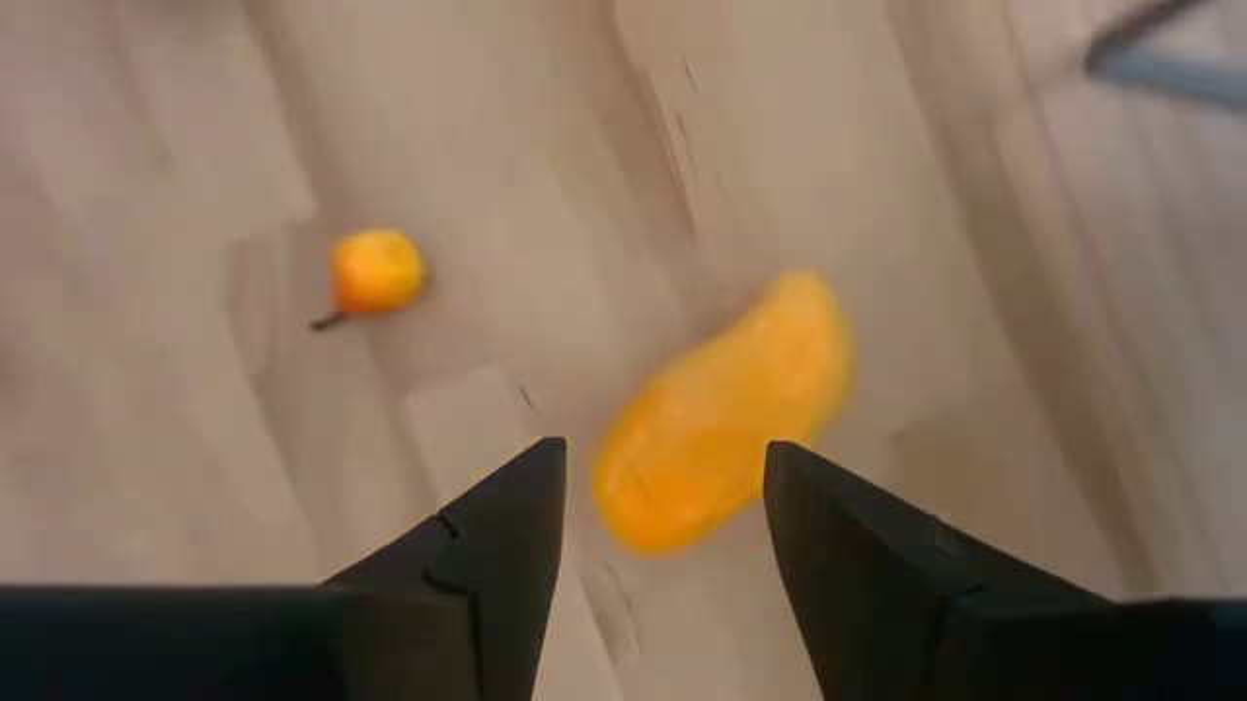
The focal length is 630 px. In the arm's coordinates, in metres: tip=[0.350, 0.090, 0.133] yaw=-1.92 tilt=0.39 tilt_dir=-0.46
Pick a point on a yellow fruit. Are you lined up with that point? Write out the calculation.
Yellow fruit: at (725, 411)
Going straight down, the gripper lands at: (635, 419)
Error right in the picture ≈ 0.031 m
Error up in the picture ≈ 0.003 m
Picture right, in the arm's axes = (cos(yaw), sin(yaw)) = (cos(-1.92), sin(-1.92)) = (-0.342, -0.940)
Picture up, in the arm's axes = (-sin(yaw), cos(yaw)) = (0.940, -0.342)
Move = error right * picture right + error up * picture up = 0.031 * (-0.342, -0.940) + 0.003 * (0.940, -0.342) = (-0.008, -0.030) m
Goal = tip + move = (0.350, 0.090) + (-0.008, -0.030) = (0.342, 0.060) m
Distance to move = sqrt((-0.008)^2 + (-0.030)^2) = 0.031 m
Lined up (within 0.02 m)? 0.031 >= 0.02, so no
